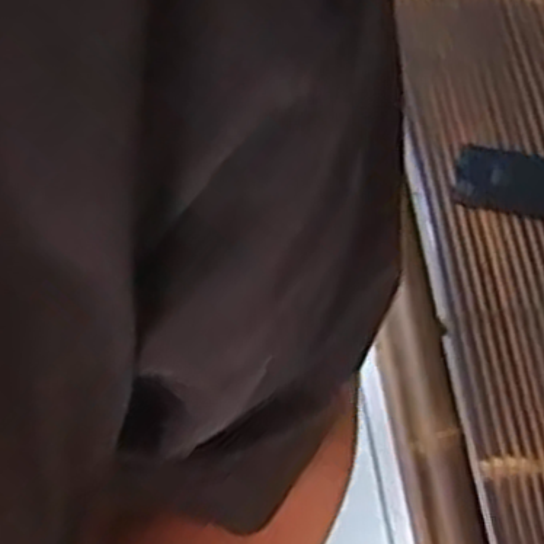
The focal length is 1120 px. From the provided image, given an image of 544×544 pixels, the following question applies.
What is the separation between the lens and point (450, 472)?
1.057 meters

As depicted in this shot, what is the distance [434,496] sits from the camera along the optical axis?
3.419 feet

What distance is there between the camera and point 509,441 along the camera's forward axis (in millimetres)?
1073

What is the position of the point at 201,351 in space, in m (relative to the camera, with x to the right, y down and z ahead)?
(-0.013, 0.014, 0.201)

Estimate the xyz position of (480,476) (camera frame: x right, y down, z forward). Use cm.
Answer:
(19.9, 19.4, 104.9)

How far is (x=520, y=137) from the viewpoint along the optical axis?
1.266m

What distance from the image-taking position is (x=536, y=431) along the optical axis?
1.077 metres

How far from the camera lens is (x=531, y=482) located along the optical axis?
41.35 inches

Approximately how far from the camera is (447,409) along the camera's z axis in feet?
3.547

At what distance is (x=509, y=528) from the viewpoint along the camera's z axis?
1.033 meters

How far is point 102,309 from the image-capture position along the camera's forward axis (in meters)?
0.188
